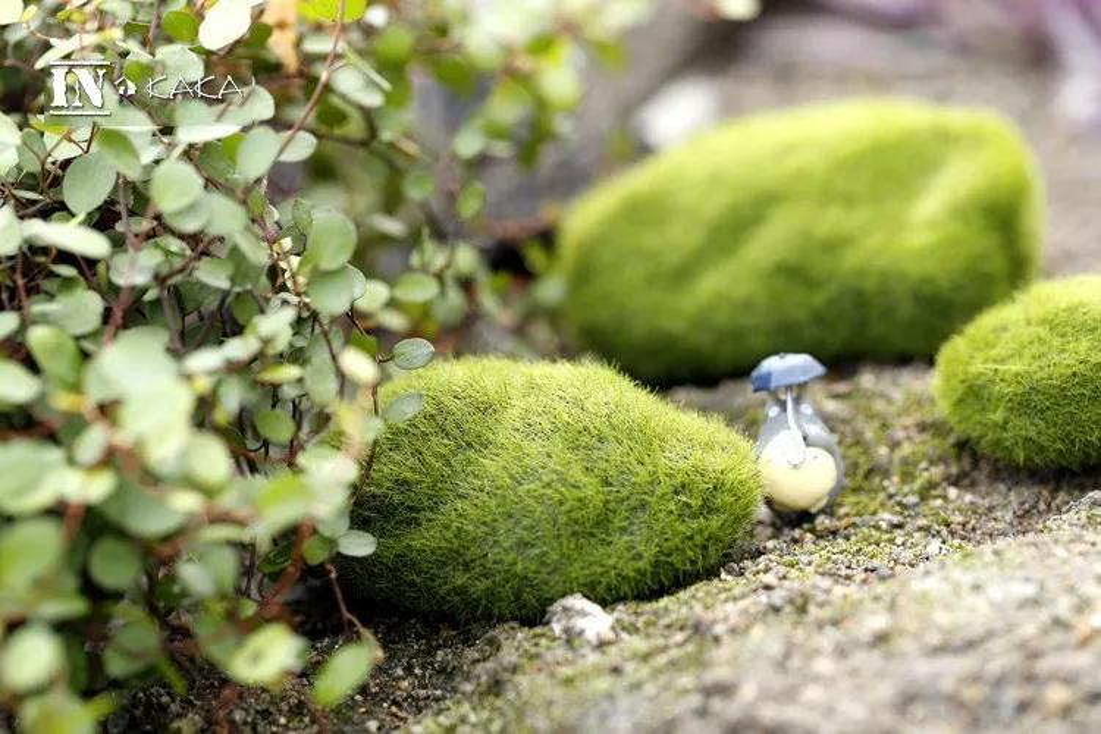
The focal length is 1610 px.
farther object (the miniature figurine at (794, 441) | the mossy rock at (803, 241)): the mossy rock
camera depth of the small white pebble at (678, 112): 43.8 centimetres
farther item, the surface at (458, 516) vs the surface at (837, 210): the surface at (837, 210)
